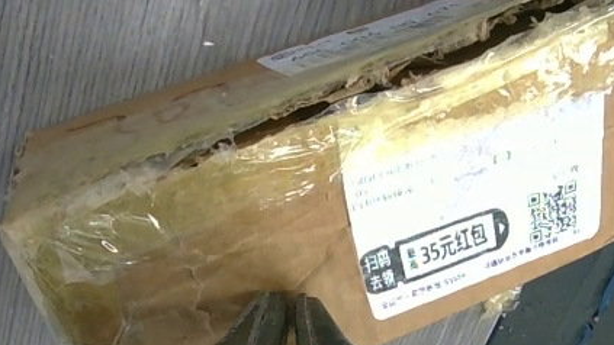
Query: On a centred gripper, which side is a bumper pad against the QR code least needed, left or right?
Options: right | left
Result: left
Query: If the frame stays fixed, which way must the picture move to put the QR code in the centre, right or left?
Options: left | right
Result: left
